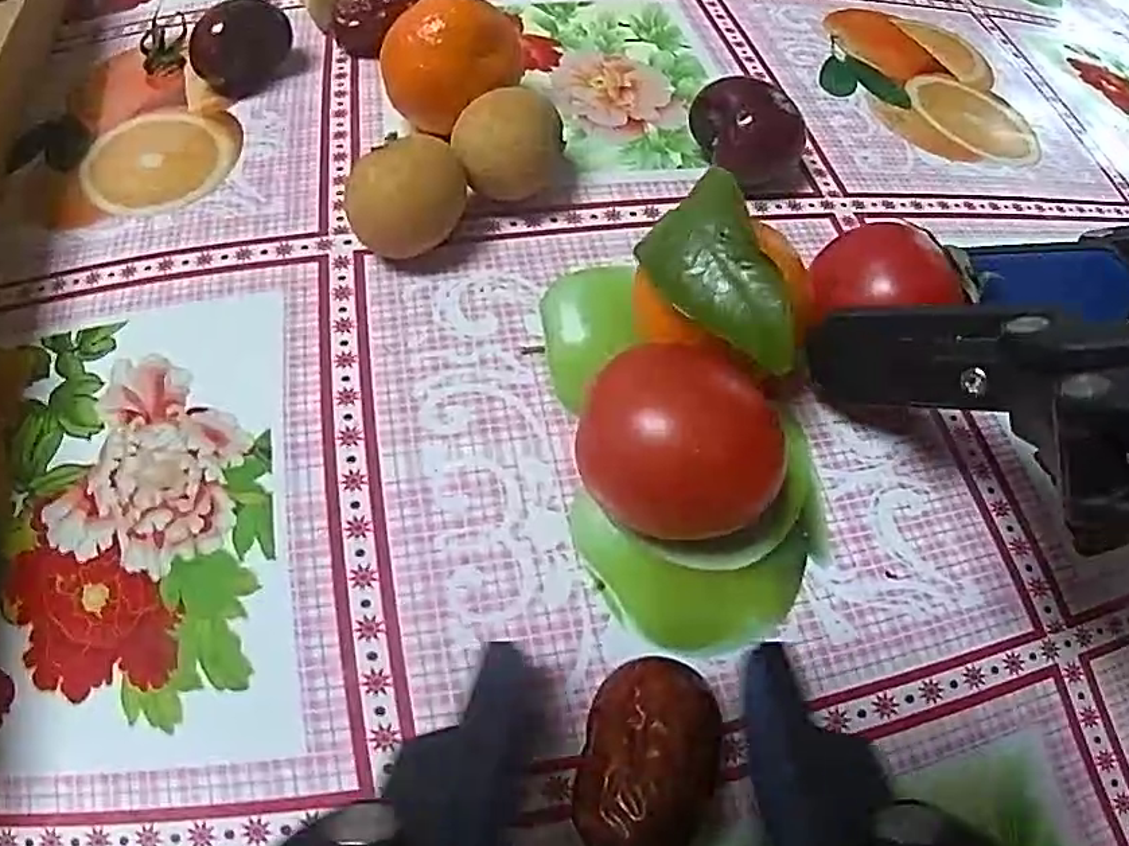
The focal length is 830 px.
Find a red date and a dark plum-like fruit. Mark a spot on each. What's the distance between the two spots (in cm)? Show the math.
Red date: pixel (647, 770), depth ≈ 10.9 cm
Dark plum-like fruit: pixel (744, 127), depth ≈ 18.6 cm
Offset in the image plane ≈ 12.4 cm
Depth offset = 18.6 − 10.9 = 7.7 cm
Distance = √(offset in the image plane² + depth offset²) = √(12.4² + 7.7²) = 14.6 cm
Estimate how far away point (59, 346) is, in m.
0.148
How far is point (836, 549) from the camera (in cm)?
14.9
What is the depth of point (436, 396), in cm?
15.6
